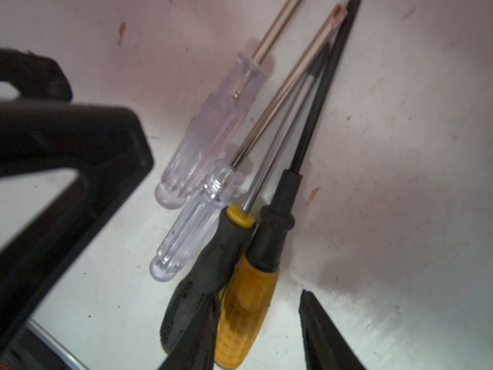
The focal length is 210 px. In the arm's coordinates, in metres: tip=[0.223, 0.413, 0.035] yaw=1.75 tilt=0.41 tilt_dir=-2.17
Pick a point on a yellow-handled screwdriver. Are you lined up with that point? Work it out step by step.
Yellow-handled screwdriver: pixel (288, 184)
Going straight down, the gripper lands at: (254, 301)
Gap right in the image ~ 0.013 m
Gap up in the image ~ 0.049 m
Image right, in the arm's axes = (cos(yaw), sin(yaw)) = (cos(1.75), sin(1.75)) = (-0.178, 0.984)
Image up, in the arm's axes = (-sin(yaw), cos(yaw)) = (-0.984, -0.178)
Move = gap right * image right + gap up * image up = 0.013 * (-0.178, 0.984) + 0.049 * (-0.984, -0.178) = (-0.051, 0.004) m
Goal = tip + move = (0.223, 0.413) + (-0.051, 0.004) = (0.172, 0.417) m
Length of the move = sqrt((-0.051)**2 + 0.004**2) = 0.051 m
Lined up (within 0.02 m)? 0.051 >= 0.02, so no
